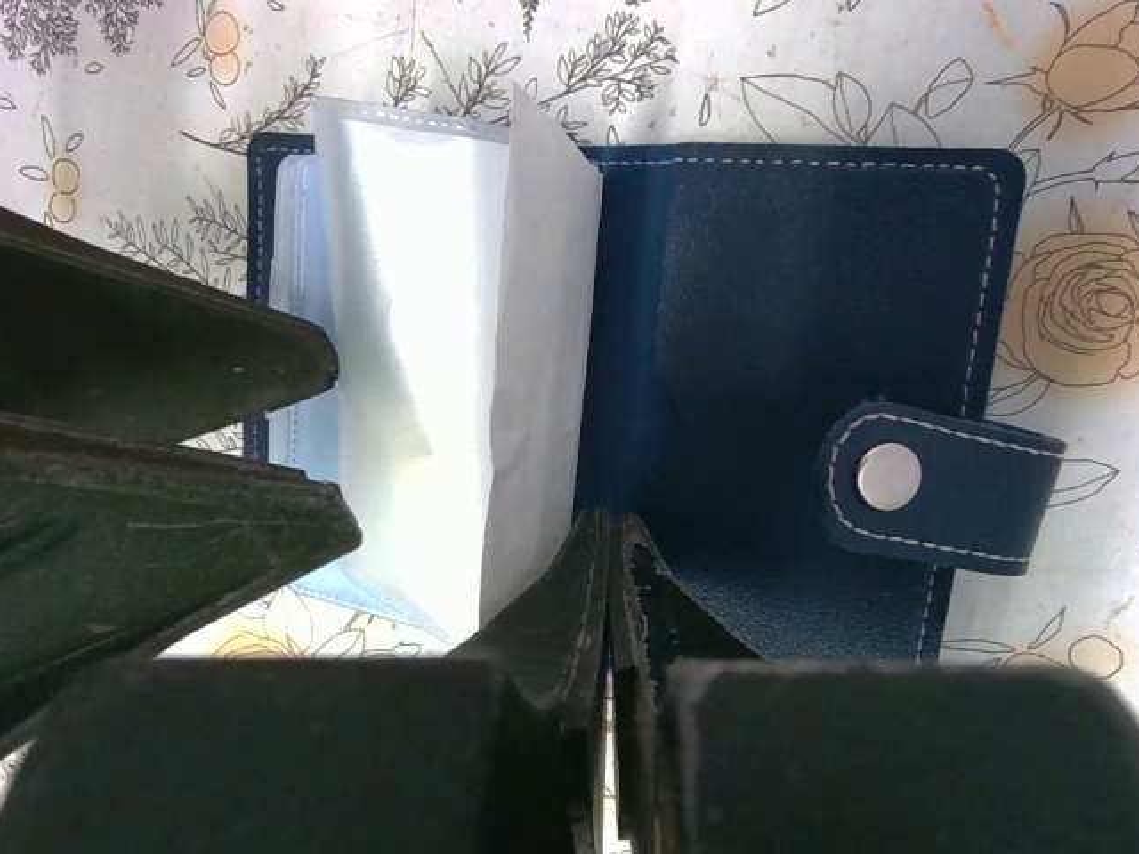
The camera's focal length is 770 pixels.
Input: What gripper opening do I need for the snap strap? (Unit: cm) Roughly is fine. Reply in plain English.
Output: Looks like 2 centimetres.
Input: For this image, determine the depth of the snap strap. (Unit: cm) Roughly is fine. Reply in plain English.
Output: I'd estimate 10 centimetres.
